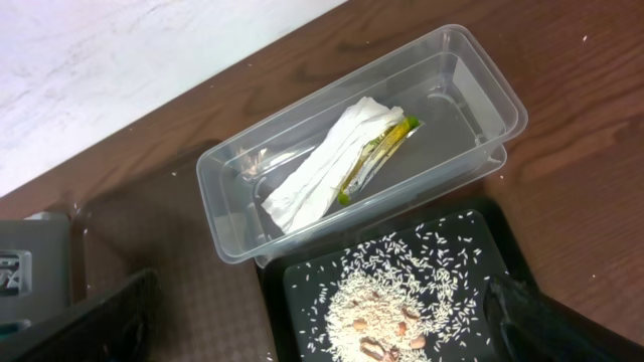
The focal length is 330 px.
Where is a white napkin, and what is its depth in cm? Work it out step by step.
Location: (296, 205)
Opposite edges: (278, 226), (383, 107)
Apparent size = √((383 − 278)² + (226 − 107)²) = 159 px
Actual size ≈ 19.5 cm
Distance = focal length × actual size ÷ apparent size = 330 × 19.5 ÷ 159 = 40.5 cm
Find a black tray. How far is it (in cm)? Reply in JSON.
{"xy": [289, 300], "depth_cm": 40.0}
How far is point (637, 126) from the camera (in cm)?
34.1
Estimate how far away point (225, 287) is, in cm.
42.8
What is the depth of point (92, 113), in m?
0.510
